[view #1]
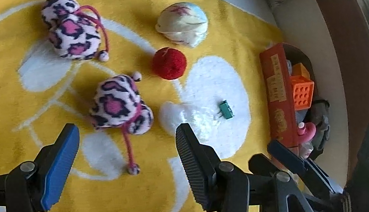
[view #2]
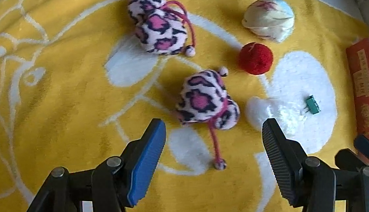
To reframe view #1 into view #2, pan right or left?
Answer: left
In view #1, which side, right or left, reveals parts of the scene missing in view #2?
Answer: right
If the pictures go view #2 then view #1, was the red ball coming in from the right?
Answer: yes
